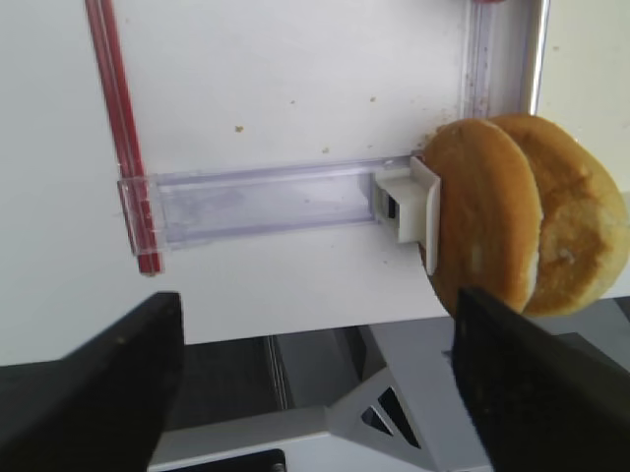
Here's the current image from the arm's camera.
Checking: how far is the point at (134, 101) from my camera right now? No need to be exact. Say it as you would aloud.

two hundred seventeen millimetres

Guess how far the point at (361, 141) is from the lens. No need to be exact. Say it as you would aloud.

two hundred thirty-eight millimetres

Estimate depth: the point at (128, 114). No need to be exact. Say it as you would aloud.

two hundred eighteen millimetres

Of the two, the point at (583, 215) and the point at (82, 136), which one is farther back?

the point at (82, 136)

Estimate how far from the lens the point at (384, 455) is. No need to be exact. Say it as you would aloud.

three hundred twenty-nine millimetres

